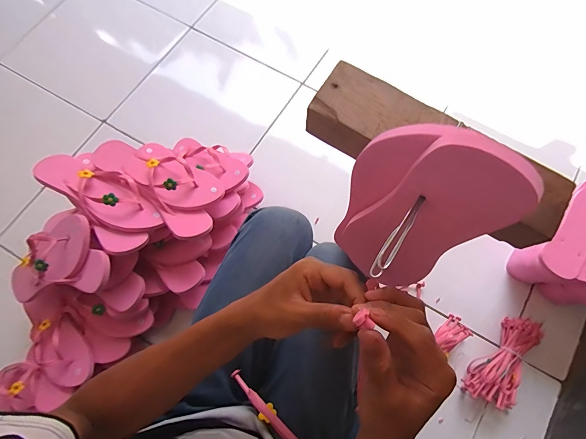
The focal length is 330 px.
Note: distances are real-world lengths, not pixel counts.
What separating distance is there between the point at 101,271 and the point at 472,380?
0.753 metres

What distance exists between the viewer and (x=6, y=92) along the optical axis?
103.0 centimetres

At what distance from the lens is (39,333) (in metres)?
0.661

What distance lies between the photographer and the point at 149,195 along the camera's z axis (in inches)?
24.92

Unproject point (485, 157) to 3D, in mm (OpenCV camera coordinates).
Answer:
(115, -37, 190)

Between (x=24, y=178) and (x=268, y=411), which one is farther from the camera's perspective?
(x=24, y=178)

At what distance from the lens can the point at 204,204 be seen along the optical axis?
0.645m

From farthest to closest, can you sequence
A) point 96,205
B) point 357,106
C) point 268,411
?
point 96,205 > point 268,411 > point 357,106

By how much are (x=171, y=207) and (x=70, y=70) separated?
98.1 cm

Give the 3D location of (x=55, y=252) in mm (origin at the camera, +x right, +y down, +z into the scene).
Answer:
(-404, 59, 600)

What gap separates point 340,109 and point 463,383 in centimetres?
68.4

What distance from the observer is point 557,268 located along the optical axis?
1.838ft

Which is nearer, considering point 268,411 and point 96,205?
point 268,411

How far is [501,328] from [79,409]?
809 mm

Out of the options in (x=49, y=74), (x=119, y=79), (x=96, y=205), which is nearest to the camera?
(x=96, y=205)

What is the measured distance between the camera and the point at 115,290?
62.5 cm

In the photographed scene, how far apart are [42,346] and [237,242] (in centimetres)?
45.7

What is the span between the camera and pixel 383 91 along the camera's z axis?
27.6cm

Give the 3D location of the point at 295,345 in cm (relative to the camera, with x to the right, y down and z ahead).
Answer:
(0.5, 17.3, 44.3)

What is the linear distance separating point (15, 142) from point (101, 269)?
877 millimetres

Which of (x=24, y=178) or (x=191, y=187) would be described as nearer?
(x=191, y=187)

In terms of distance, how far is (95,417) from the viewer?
0.339m

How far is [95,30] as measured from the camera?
1.281 meters
